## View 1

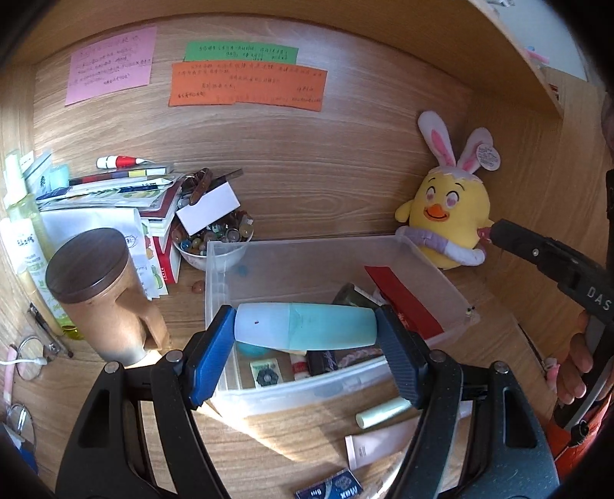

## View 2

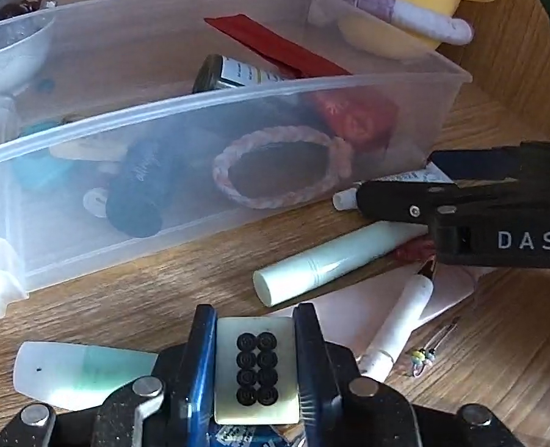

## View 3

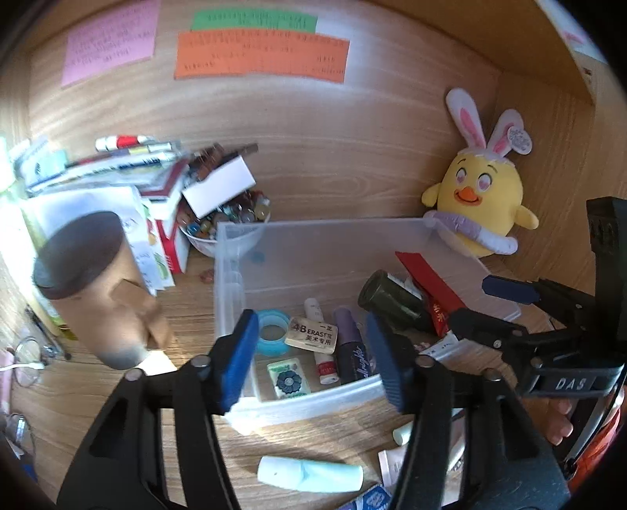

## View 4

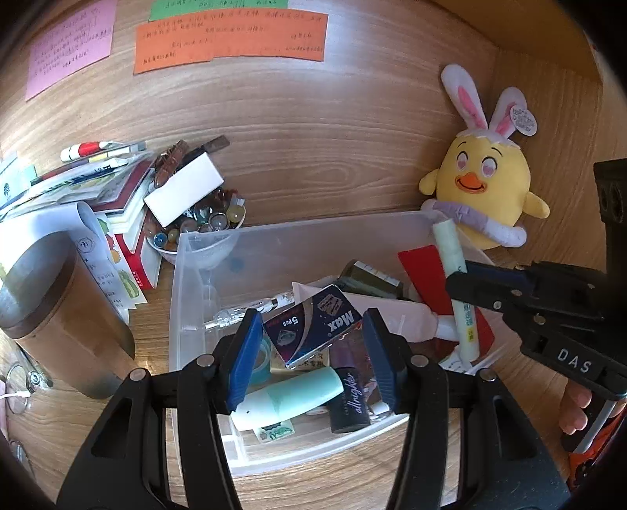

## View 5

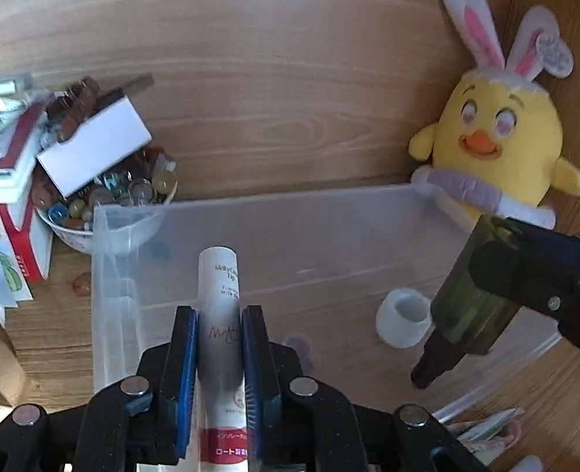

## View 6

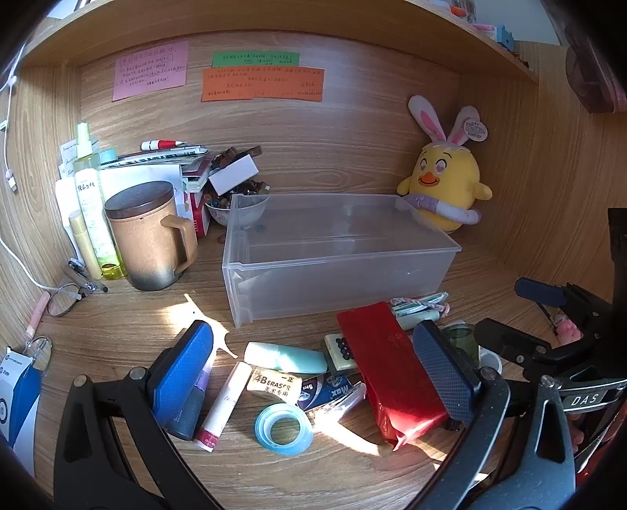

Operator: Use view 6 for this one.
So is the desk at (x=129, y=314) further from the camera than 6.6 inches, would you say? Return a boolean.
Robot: True
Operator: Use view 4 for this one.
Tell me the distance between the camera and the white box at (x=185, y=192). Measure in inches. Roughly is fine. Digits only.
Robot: 7
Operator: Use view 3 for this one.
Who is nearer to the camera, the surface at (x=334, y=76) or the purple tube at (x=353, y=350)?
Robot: purple tube at (x=353, y=350)
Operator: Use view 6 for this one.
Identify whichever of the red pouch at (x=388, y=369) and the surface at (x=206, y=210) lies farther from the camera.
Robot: surface at (x=206, y=210)
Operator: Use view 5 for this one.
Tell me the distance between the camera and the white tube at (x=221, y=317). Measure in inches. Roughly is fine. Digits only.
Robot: 4
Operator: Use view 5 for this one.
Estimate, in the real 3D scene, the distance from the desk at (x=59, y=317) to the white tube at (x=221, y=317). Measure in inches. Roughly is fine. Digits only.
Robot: 6
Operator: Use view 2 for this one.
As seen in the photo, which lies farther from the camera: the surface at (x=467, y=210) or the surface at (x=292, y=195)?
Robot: surface at (x=292, y=195)
